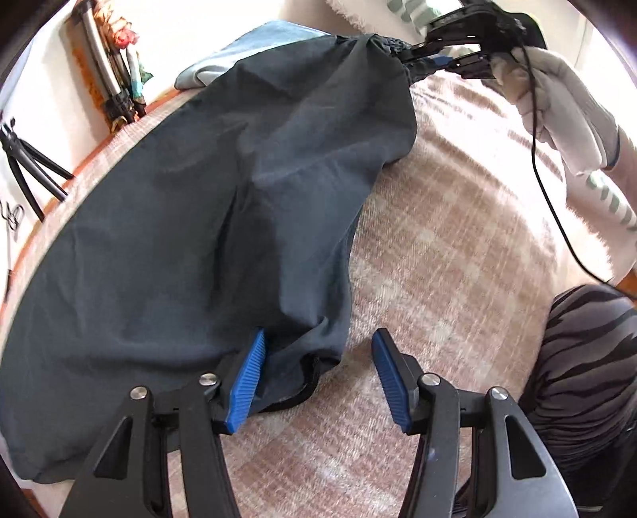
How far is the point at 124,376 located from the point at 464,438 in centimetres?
20.1

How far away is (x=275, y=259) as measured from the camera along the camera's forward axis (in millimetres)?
114

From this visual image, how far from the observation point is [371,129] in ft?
0.530

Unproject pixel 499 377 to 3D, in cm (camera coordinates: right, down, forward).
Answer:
(10.8, 6.5, 10.4)

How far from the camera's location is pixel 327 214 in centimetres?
13.1

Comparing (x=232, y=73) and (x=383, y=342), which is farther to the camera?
(x=232, y=73)

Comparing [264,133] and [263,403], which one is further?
[264,133]

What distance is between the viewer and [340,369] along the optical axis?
11.5 cm

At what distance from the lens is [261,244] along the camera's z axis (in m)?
0.118

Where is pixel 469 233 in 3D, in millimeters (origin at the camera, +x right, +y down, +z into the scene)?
(105, -24, 144)

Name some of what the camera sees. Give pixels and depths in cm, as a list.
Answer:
- bed [438,279]: 13.2 cm

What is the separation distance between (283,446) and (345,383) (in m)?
0.046

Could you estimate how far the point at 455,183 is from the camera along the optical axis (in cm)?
16.2

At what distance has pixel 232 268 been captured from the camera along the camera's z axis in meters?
0.127

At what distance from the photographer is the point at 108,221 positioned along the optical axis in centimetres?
14.8

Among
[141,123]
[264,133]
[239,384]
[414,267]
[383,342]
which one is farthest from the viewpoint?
[141,123]

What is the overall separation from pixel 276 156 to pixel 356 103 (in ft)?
0.292

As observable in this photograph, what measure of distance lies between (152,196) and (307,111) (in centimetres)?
13.9
